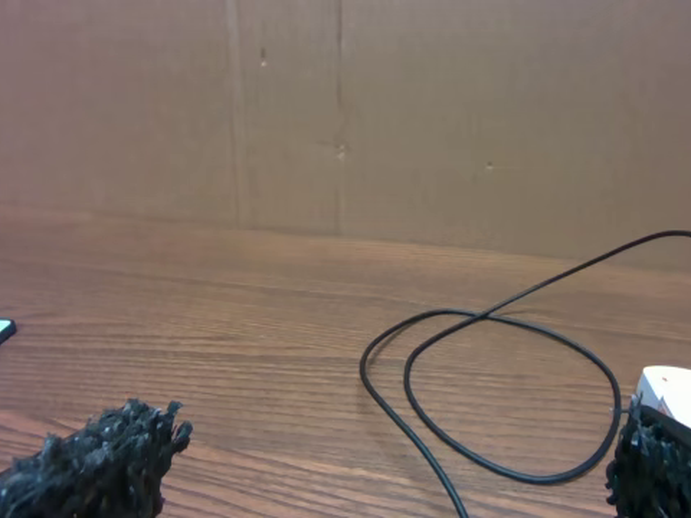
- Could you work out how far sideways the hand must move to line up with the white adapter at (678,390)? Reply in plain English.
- It comes to 187 mm right.
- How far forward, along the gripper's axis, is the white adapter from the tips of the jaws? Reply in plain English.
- 175 mm more.
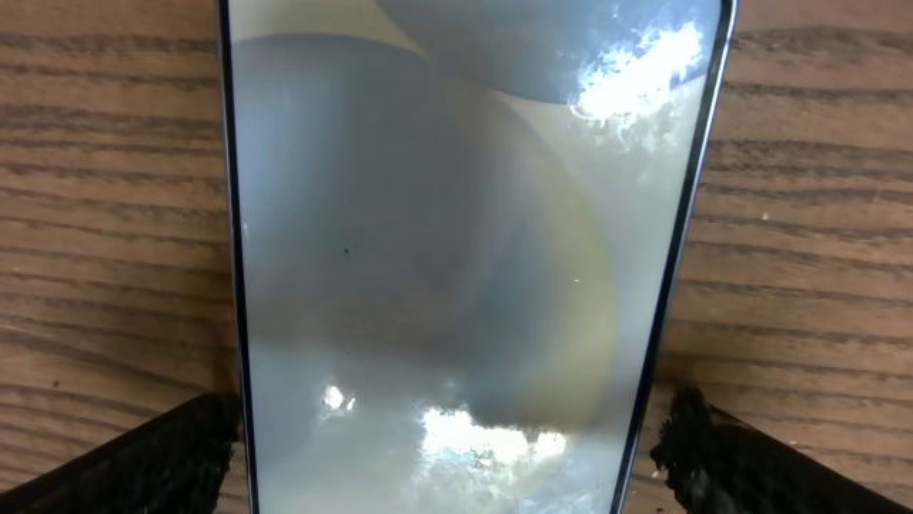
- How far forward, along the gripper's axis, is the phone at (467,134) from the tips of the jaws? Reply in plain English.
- 7 mm more.
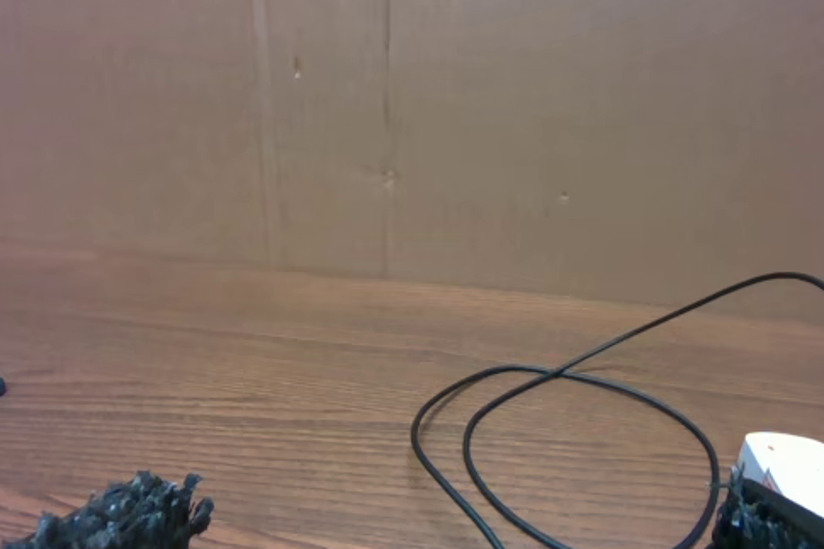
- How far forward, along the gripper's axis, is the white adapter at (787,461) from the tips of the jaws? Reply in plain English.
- 175 mm more.
